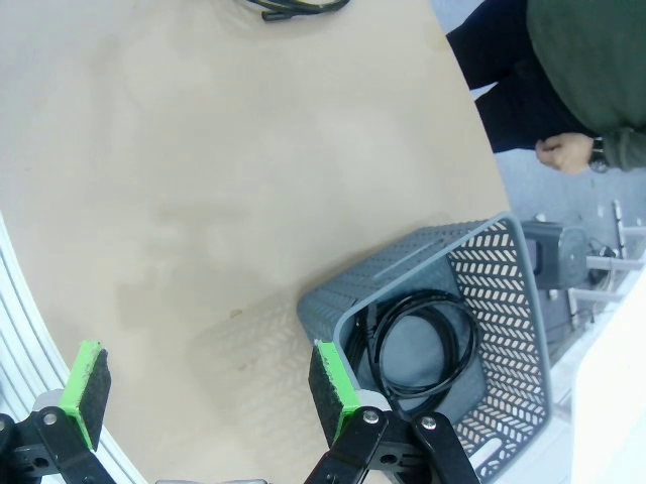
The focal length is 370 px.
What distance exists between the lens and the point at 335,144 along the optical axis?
0.382m

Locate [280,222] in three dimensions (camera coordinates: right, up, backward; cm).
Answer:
(-4.3, 2.7, -36.4)

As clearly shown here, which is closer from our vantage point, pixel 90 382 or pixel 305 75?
pixel 90 382

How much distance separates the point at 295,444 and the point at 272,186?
0.944ft

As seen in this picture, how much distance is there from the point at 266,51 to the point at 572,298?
2.182m

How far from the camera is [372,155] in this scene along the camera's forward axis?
397 millimetres

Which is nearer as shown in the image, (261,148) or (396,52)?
(261,148)

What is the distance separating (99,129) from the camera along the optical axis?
0.299 meters

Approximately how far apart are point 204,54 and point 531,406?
1.918 ft

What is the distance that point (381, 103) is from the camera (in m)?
0.399

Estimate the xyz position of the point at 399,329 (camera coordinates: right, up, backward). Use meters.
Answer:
(0.092, -0.097, -0.430)

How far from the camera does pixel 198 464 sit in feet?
1.107

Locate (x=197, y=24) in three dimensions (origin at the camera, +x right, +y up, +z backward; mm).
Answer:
(-135, 242, -325)

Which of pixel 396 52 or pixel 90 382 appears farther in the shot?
pixel 396 52

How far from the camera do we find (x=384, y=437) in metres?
0.088

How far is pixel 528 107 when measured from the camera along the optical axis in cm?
60.7

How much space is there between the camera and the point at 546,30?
467 millimetres

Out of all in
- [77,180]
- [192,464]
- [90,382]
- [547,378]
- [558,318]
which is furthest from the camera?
[558,318]

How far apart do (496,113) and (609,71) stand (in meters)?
0.321

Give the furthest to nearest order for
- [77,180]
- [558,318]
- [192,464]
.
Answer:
[558,318]
[192,464]
[77,180]

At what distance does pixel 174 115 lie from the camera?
324 mm

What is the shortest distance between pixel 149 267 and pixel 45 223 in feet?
0.392

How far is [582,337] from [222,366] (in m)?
2.240
